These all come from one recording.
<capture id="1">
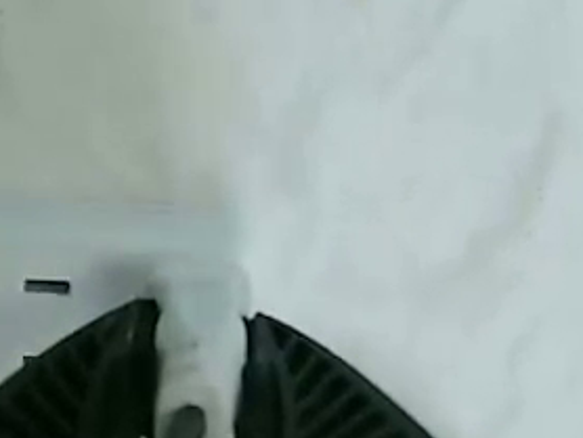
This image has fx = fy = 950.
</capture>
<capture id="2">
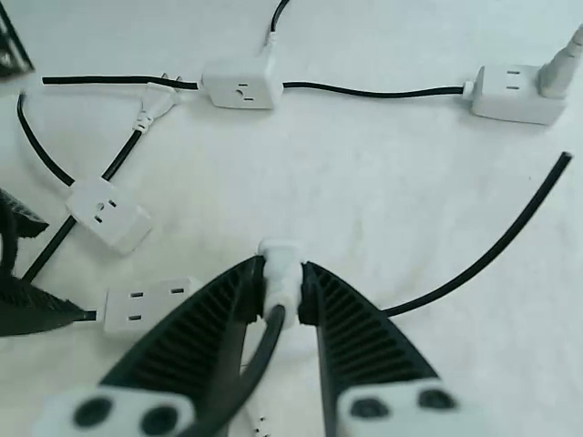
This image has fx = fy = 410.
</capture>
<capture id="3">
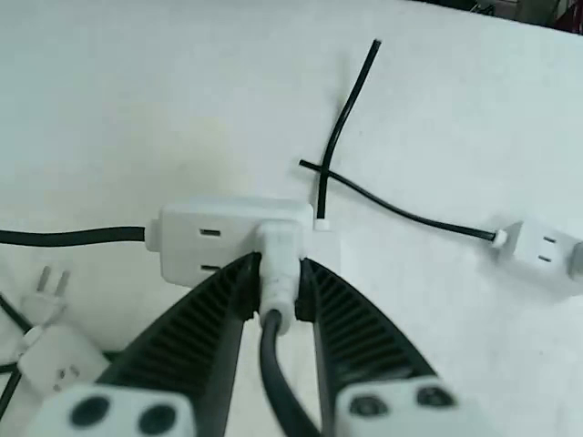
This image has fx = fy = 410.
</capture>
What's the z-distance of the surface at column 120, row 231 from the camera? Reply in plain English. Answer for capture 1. I'd say 15.4 centimeters.
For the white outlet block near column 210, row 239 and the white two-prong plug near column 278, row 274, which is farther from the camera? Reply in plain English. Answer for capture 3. Farther: the white outlet block
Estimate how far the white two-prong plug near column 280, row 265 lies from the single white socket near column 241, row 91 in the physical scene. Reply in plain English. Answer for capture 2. Estimated: 17.4 centimeters.
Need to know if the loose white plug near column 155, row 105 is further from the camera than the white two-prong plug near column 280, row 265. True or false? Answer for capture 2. True
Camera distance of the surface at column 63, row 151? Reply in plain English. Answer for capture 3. 29.3 centimeters, roughly.
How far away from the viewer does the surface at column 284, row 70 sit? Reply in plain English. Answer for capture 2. About 29.9 centimeters.
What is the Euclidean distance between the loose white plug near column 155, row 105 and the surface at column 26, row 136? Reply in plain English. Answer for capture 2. Around 9.7 centimeters, point to point.
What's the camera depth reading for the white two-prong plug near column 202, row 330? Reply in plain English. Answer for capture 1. 13.1 centimeters, roughly.
